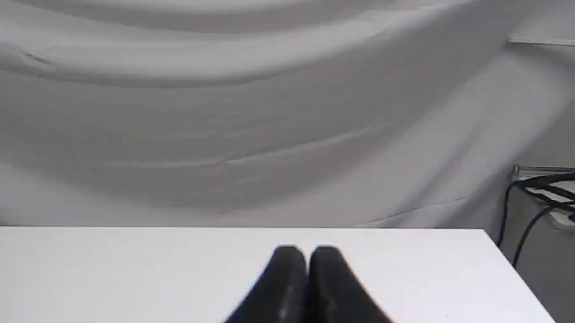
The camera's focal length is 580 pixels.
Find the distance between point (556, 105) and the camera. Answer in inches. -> I'd estimate 44.2 in.
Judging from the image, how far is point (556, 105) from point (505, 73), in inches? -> About 5.3 in apart.
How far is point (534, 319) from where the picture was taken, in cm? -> Estimated at 53.7 cm.
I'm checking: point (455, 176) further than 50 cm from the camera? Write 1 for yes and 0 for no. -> 1
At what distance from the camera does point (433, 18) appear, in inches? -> It's about 38.9 in away.
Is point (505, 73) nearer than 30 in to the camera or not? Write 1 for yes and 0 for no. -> 0
